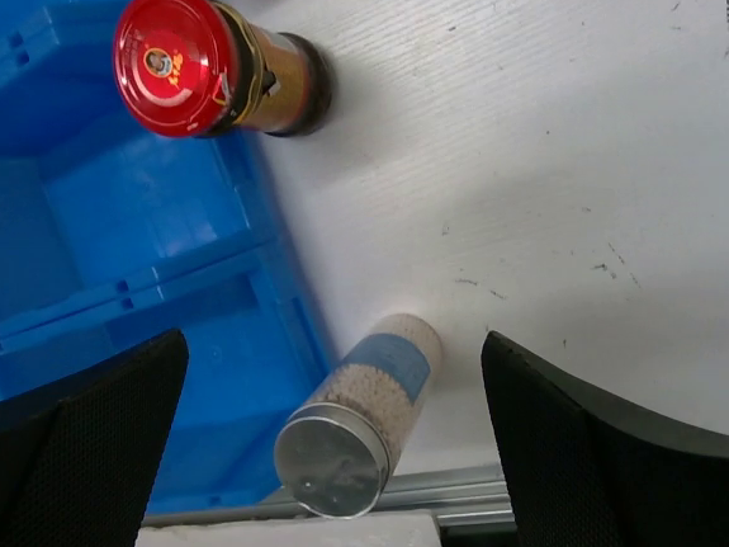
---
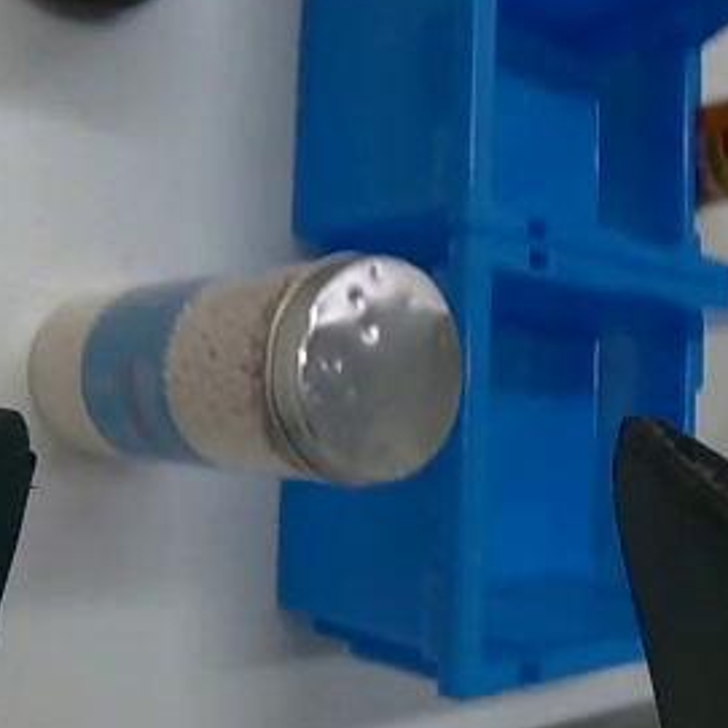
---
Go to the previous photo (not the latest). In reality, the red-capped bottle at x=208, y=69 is 6.4 centimeters wide.
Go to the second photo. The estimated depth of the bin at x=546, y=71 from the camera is 55.2 centimeters.
